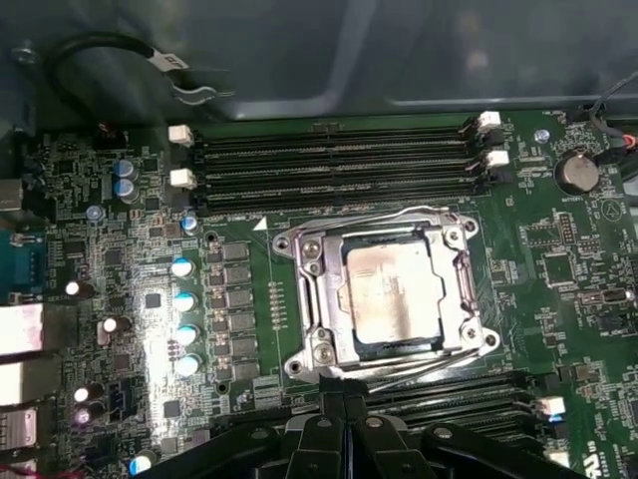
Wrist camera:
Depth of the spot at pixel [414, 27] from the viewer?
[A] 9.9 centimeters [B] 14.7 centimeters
[B] 14.7 centimeters
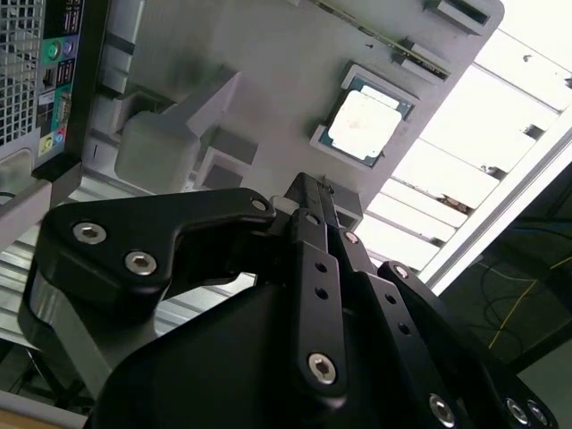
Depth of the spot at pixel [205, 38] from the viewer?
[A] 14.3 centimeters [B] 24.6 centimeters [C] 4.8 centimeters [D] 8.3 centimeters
[B] 24.6 centimeters
